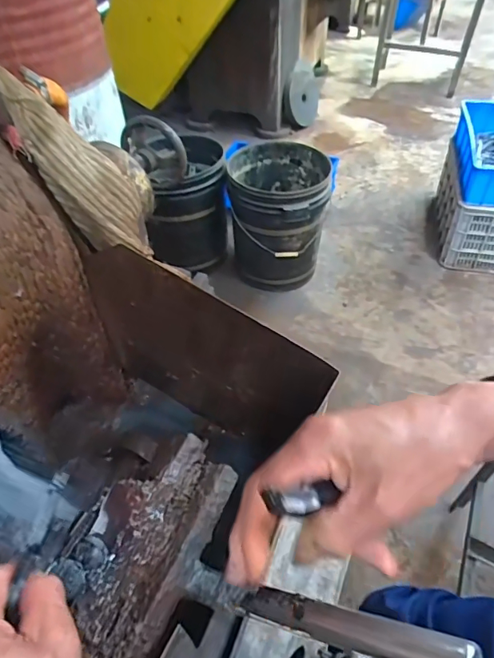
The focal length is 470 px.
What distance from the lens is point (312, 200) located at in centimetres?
150.7

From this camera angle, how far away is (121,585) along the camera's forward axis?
0.309m

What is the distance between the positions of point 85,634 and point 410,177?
2.556 m

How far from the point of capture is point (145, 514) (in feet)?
1.094

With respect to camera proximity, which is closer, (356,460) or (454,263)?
(356,460)

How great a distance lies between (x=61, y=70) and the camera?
1.468 m

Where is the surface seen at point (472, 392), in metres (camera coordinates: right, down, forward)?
(0.126, 0.035, 0.262)

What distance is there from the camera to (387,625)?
0.237 m

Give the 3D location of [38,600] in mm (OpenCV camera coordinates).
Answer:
(-106, 138, 239)

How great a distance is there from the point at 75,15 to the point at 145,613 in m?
1.668

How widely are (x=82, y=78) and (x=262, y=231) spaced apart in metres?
0.787

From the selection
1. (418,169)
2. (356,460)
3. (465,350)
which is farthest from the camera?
(418,169)

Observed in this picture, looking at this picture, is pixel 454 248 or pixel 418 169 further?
pixel 418 169

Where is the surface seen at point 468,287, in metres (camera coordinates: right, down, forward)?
(0.840, -0.159, 1.788)

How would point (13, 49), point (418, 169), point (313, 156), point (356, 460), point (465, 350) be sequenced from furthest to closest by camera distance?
point (418, 169), point (313, 156), point (465, 350), point (13, 49), point (356, 460)

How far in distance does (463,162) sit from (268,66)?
1.363m

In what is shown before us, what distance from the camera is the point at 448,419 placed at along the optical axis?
0.822 ft

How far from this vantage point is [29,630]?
0.740 feet

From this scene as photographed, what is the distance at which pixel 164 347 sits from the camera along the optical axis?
503 mm

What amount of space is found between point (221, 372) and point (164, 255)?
1.411 meters

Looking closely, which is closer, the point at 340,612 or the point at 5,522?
the point at 340,612

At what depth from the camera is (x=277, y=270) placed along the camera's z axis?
67.97 inches

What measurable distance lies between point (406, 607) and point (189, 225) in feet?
4.829
